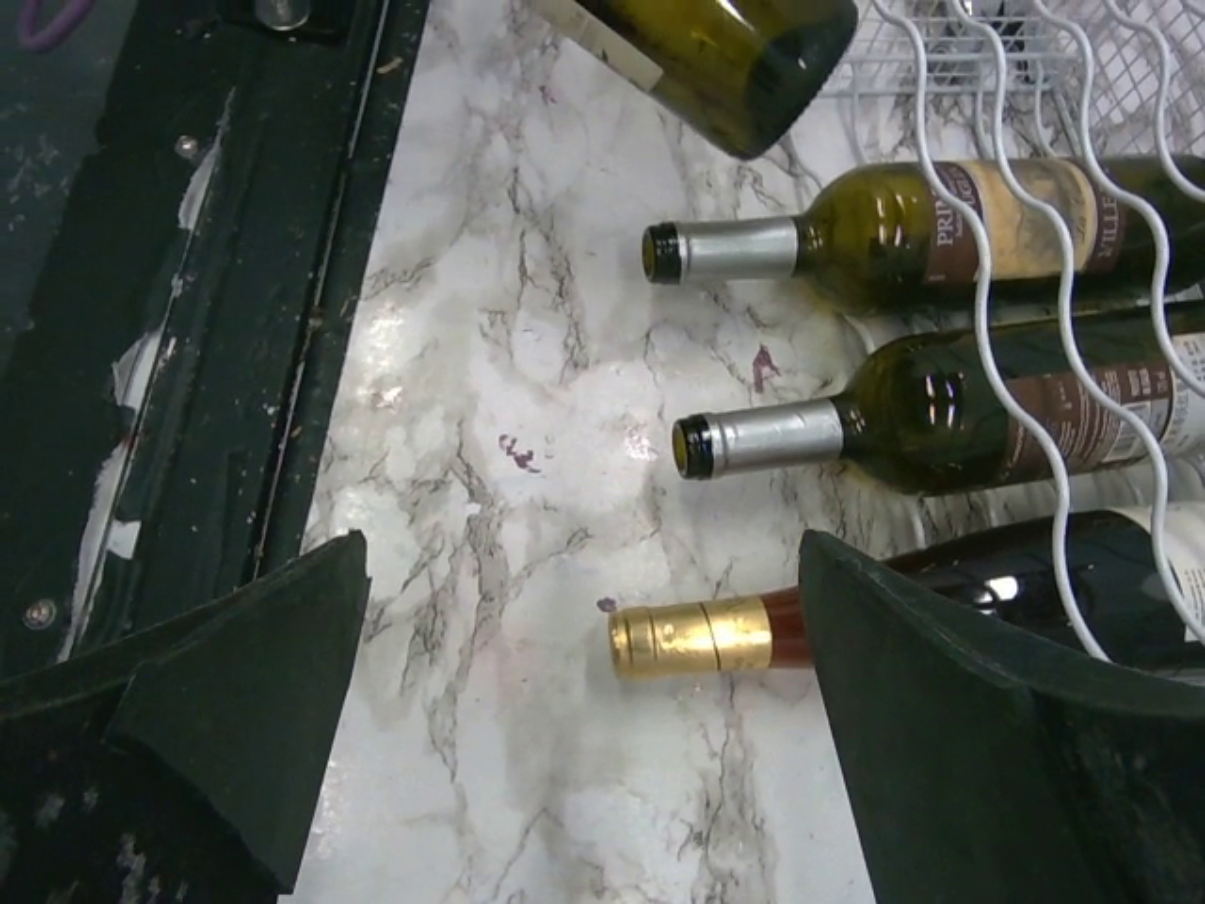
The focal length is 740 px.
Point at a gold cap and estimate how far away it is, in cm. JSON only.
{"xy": [722, 635], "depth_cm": 29.1}
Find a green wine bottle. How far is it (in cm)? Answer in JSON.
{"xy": [917, 419], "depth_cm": 31.2}
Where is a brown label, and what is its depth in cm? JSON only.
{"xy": [1027, 253], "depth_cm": 33.8}
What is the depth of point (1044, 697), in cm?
6.7
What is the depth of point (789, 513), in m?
0.360
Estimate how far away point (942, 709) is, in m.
0.084
